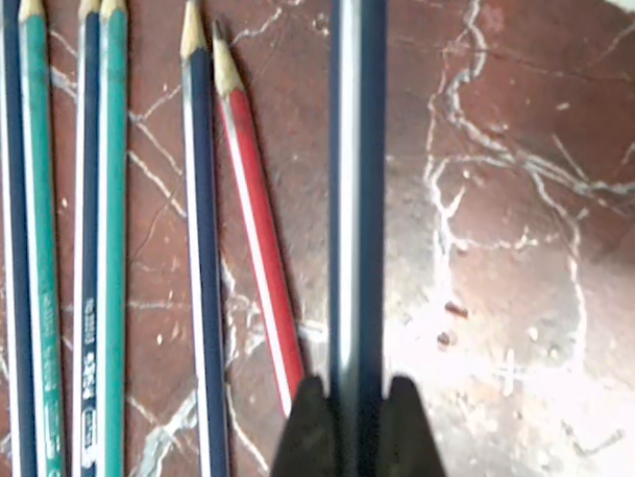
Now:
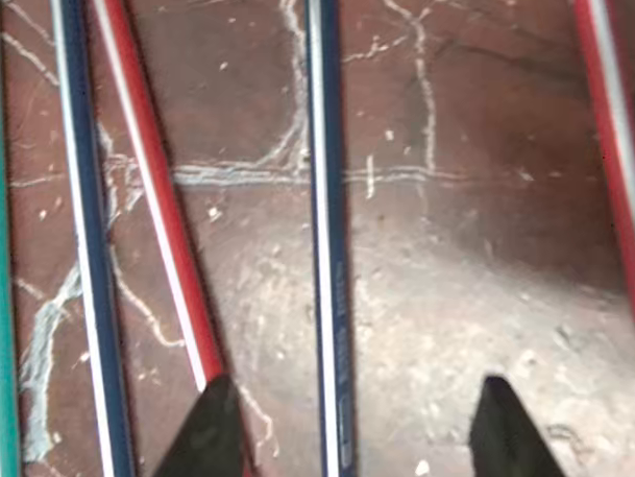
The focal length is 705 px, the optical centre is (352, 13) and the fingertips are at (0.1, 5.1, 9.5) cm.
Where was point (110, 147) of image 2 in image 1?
[232, 287]
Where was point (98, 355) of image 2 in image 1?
out of view
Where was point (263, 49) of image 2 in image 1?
[401, 218]
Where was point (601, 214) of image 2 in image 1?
out of view
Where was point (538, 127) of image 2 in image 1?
out of view
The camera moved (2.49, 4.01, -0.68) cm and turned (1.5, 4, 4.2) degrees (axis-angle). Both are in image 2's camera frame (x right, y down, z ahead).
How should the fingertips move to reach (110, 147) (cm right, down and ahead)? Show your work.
Same point in image 1: (232, 287)
Lens distortion: small
Corrected for the turn = (232, 287) rotated by (-1.5, -4, -4.2) degrees = (201, 322)
Shift in y = 322 - 147 = 175 px
Pixels from centre = 322 - 13 = 309 px
Depth = (focal length * move down - pixels from centre * move ahead) / shift = (705 * 4.01 - 309 * (-0.68)) / 175 = (2827.05 - (-210.12)) / 175 = 3037.17 / 175 = 17.4 cm
Right of the camera ≈ -6.0 cm
Down from the camera ≈ 3.1 cm
From the fingertips = (right, down, depth) - fingertips = (-6.0, 3.1, 17.4) - (0.1, 5.1, 9.5) = (-6.1, -2.0, 7.9) cm
Between the fingers? no
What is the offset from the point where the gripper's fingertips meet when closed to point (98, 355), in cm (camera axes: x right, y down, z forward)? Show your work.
Same point in image 1: out of view, so can't triangulate
Depth by eye ≈ 17.6 cm
Right of the camera ≈ -6.3 cm
Down from the camera ≈ 8.0 cm
From the fingertips = (right, down, depth) - fingertips = (-6.3, 8.0, 17.6) - (0.1, 5.1, 9.5) = (-6.4, 2.9, 8.1) cm
Between the fingers? no
